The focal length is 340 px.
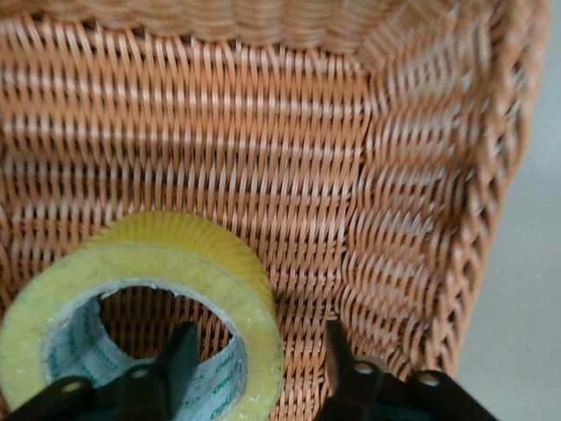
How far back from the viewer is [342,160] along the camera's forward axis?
17.7 cm

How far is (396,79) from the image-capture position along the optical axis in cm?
15.2

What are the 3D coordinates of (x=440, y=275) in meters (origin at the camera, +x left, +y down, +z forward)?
(-0.061, 0.025, 0.130)

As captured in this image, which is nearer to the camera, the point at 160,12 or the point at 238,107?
the point at 160,12

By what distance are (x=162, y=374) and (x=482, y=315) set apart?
0.188 meters

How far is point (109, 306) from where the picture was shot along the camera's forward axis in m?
0.188

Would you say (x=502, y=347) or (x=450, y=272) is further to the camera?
(x=502, y=347)

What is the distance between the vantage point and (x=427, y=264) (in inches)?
5.41

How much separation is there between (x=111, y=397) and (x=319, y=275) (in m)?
0.114

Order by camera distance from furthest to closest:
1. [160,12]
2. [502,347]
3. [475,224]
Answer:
[502,347] → [160,12] → [475,224]

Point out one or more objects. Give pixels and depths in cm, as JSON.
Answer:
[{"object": "tape", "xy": [175, 250], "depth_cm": 13.1}]

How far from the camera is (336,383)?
0.400ft

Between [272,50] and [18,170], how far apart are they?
0.438 ft

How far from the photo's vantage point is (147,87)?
160 millimetres

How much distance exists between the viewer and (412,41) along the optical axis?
0.450 feet

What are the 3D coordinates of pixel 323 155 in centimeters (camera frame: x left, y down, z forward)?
(-2.2, -2.8, 17.4)

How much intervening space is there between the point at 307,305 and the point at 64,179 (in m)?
0.141

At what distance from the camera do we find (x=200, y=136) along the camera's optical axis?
0.166 meters
